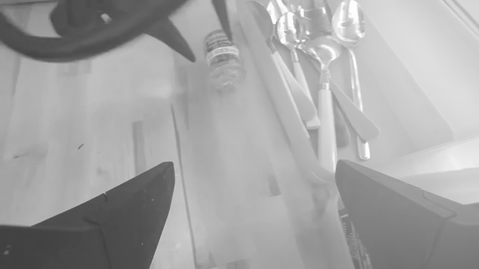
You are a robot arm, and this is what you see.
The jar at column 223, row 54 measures 1.4 inches across.
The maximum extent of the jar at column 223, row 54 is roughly 2.5 inches.
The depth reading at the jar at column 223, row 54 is 9.7 inches.
